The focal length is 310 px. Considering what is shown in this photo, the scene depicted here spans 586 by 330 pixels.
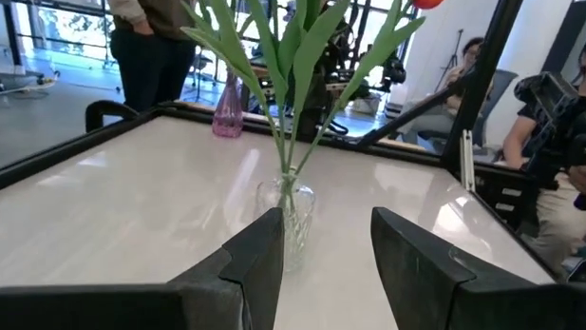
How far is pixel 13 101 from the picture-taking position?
3.12m

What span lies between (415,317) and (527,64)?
11.683 ft

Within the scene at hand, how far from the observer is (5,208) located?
1.161 ft

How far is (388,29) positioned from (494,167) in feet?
2.22

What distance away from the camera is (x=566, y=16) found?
2.53 metres

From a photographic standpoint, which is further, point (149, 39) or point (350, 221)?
point (149, 39)

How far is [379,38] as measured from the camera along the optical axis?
0.908ft

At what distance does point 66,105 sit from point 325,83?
143.31 inches

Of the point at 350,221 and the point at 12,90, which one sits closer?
the point at 350,221

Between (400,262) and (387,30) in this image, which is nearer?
(400,262)

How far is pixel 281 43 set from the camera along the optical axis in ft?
0.76

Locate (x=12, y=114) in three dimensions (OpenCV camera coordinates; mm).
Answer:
(-2537, -456, 2821)

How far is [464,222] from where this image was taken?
1.692 feet

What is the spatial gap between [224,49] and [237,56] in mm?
14

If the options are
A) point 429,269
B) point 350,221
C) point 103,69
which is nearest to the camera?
point 429,269

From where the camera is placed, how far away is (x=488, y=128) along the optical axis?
7.945ft

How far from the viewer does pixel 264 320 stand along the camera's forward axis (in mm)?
77

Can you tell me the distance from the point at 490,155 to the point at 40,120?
384.9cm

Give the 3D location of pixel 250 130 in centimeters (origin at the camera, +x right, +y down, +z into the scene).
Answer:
(-10.4, -8.4, 76.1)

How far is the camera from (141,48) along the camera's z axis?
4.405ft

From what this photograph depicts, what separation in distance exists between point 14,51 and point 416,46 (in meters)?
5.10

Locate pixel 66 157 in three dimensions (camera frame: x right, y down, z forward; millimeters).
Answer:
(-350, -12, 478)

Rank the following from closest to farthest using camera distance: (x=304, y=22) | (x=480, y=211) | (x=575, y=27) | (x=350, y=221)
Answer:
1. (x=304, y=22)
2. (x=350, y=221)
3. (x=480, y=211)
4. (x=575, y=27)
